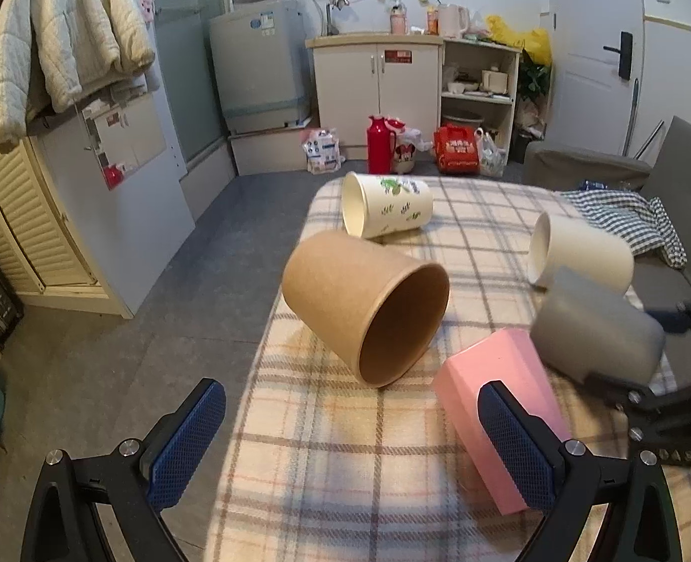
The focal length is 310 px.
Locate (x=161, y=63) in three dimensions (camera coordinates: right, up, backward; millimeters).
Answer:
(-862, 1035, -982)

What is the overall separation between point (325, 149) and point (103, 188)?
1.19 m

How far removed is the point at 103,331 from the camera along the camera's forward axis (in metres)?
0.94

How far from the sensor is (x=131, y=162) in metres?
0.92

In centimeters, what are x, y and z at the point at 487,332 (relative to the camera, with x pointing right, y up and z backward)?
(11.6, -4.1, -23.0)

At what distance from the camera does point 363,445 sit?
0.572ft

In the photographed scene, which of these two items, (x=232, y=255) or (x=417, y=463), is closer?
(x=417, y=463)

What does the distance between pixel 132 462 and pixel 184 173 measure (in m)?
1.59

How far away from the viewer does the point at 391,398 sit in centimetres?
19.7

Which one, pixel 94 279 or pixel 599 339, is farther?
pixel 94 279

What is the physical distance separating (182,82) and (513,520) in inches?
72.02

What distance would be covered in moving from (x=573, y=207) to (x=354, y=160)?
5.266ft

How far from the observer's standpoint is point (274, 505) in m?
0.15

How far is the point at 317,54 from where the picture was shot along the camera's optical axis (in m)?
1.38

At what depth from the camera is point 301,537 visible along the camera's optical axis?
13.1 cm

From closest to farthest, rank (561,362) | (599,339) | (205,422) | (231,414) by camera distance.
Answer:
(205,422), (599,339), (561,362), (231,414)

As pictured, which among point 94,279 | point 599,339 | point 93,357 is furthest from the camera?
point 94,279

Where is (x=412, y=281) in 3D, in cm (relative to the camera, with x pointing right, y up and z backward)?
(4.6, 0.0, -21.1)

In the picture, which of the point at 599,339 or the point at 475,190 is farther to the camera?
the point at 475,190

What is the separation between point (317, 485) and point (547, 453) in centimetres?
14.3

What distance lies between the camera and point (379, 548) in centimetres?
12.4

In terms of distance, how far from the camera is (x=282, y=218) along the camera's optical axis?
1.38m

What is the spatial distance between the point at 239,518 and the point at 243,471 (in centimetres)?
3.3
